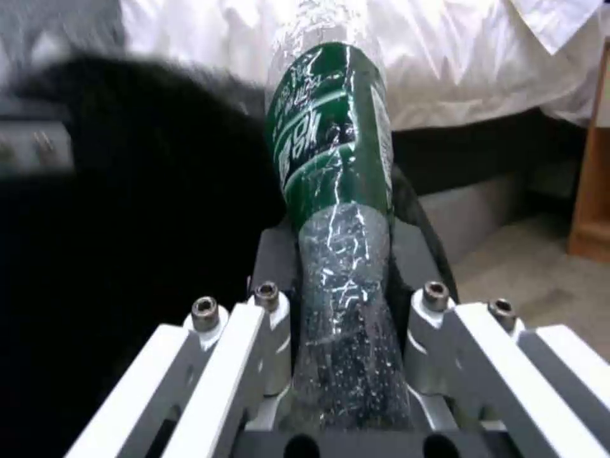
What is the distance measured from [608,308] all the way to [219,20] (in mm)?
889

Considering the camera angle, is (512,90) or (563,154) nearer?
(512,90)

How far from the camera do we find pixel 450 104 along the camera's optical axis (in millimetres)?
643

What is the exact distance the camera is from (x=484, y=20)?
25.46 inches

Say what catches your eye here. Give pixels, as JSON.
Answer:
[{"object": "bottle", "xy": [334, 146]}]

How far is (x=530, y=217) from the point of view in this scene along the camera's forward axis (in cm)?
111.9

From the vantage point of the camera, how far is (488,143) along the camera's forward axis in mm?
779

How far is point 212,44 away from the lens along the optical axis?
427 millimetres

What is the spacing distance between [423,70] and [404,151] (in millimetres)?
130

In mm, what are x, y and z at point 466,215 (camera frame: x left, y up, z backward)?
(-430, 27, -825)

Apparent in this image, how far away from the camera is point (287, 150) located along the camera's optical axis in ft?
0.370

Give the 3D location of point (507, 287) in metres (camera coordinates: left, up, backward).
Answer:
(-0.503, -0.109, -0.766)

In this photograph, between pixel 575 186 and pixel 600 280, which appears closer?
pixel 600 280

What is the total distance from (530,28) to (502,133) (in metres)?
0.195

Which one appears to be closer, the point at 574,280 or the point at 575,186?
the point at 574,280

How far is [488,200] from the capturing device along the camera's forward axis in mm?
919

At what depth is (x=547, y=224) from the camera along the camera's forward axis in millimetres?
1058

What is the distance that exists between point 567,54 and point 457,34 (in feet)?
0.924
